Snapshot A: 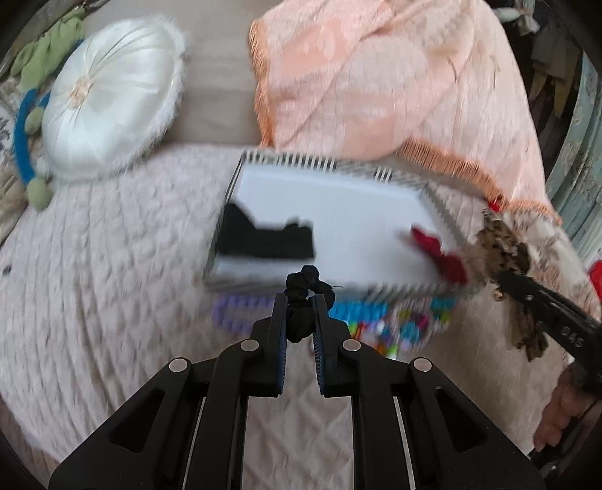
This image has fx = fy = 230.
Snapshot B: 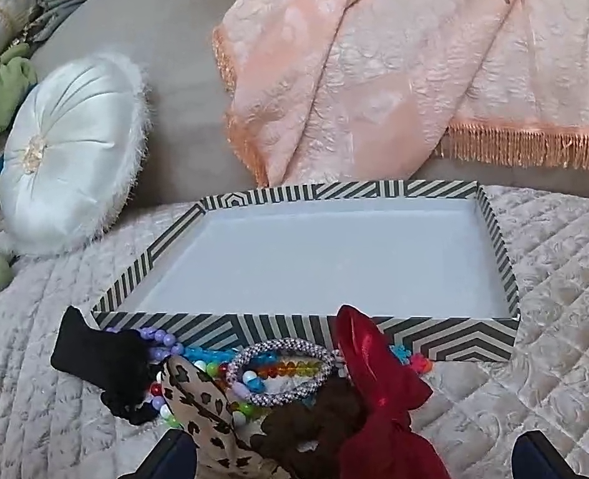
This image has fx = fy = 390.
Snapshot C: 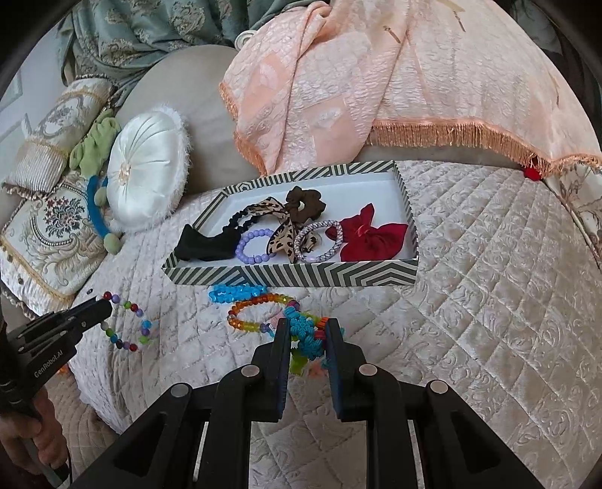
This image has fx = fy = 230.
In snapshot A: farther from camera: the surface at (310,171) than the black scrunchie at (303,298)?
Yes.
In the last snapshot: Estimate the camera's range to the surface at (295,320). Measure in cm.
It's 12.5 cm away.
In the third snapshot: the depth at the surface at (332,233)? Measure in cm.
Estimated at 27.9 cm.
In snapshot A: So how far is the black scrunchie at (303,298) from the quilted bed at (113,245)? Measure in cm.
That's roughly 25.5 cm.
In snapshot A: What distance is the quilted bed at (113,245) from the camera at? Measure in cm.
Its depth is about 22.1 cm.
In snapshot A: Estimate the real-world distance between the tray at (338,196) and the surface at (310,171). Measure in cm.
approx 6.4 cm
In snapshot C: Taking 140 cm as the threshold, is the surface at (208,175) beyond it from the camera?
No.
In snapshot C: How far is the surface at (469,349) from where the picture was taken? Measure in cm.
That's 14.5 cm.
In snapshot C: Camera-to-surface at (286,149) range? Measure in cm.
The surface at (286,149) sits about 47.2 cm away.
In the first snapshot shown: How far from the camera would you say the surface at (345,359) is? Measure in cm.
Roughly 6.9 cm.
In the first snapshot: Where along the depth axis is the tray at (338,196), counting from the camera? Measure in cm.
Maybe 33.8 cm.
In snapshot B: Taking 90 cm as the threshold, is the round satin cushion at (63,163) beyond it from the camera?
No.
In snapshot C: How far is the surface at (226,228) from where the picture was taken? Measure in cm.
Roughly 33.1 cm from the viewpoint.
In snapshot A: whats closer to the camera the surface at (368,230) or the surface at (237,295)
The surface at (237,295) is the nearer one.
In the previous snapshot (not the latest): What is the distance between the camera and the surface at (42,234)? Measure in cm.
Maybe 55.5 cm.
